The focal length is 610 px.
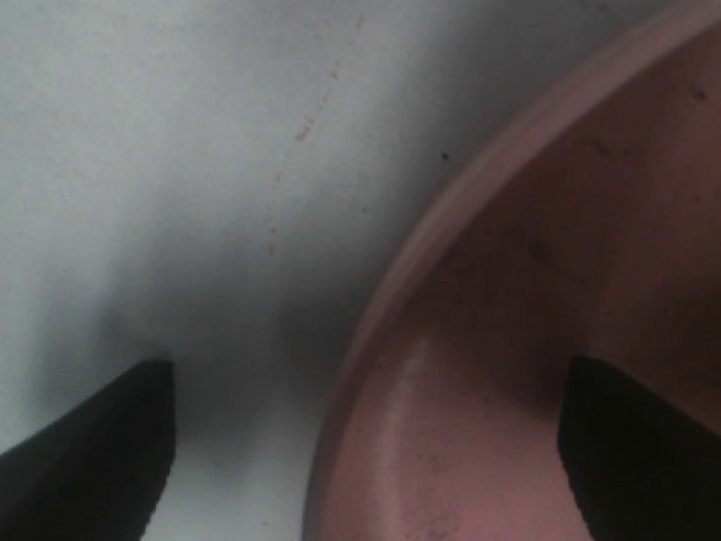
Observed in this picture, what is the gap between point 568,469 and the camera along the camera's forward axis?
0.389 feet

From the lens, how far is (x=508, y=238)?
106 millimetres

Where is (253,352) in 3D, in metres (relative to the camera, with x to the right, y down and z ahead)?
(-0.020, 0.015, 0.113)

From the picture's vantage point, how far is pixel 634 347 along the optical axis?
11.7 centimetres

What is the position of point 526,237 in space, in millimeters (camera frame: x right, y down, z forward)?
(29, -6, 106)

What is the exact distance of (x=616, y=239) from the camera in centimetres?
10.8

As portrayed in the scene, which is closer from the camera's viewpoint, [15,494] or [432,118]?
[15,494]

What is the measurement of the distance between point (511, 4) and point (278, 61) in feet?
0.126

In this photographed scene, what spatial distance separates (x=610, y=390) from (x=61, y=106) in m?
0.099

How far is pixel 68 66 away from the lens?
0.094m

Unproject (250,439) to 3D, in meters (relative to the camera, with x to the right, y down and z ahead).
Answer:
(-0.021, 0.032, 0.120)

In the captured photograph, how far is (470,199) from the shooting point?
10.3 cm

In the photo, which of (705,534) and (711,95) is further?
(711,95)

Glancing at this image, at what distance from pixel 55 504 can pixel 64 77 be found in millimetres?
61

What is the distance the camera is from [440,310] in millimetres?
110

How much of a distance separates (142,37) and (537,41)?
6.3 cm

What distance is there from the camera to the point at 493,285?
10.9 centimetres

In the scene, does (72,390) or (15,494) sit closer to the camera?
(15,494)

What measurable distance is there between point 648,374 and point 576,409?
1.7 cm

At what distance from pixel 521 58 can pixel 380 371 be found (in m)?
0.059

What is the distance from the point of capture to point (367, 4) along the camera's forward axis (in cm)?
9.4
